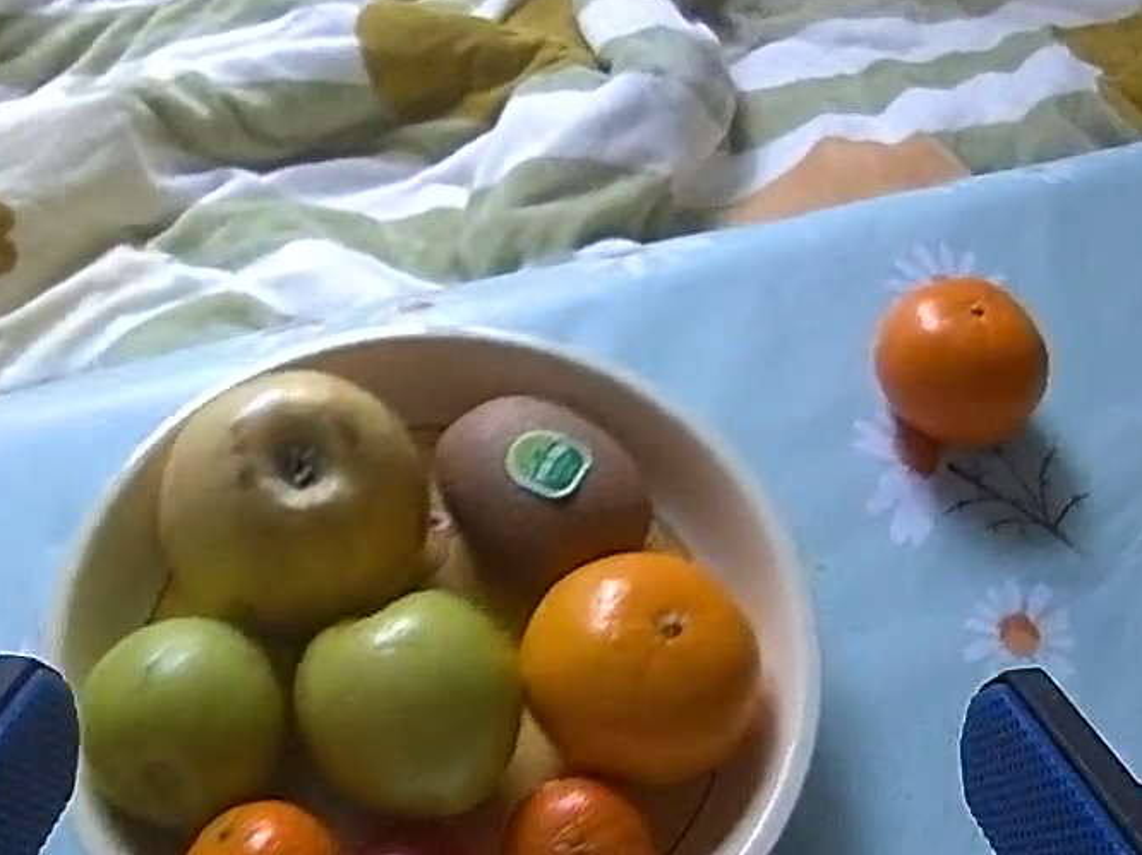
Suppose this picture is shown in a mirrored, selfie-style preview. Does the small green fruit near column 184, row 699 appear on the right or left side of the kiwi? right
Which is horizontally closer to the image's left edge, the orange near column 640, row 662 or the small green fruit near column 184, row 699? the small green fruit
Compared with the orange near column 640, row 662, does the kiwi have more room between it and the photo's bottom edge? yes
